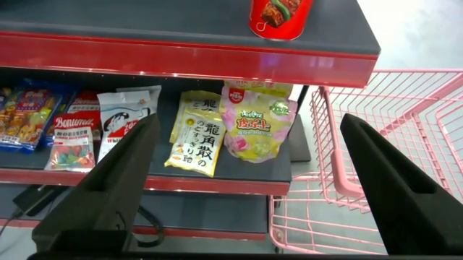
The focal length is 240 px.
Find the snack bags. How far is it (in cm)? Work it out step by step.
Position in the image: (210, 133)
Edges: (178, 136), (220, 147)
Size in pixels = sqrt((220 - 178)**2 + (147 - 136)**2) = 43 px
Actual size ~ 11.5 cm
Depth = focal length * actual size / size in pixels = 240 * 11.5 / 43 = 64.2 cm
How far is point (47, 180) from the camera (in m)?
0.621
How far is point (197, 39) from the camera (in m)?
0.315
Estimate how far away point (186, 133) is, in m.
0.642
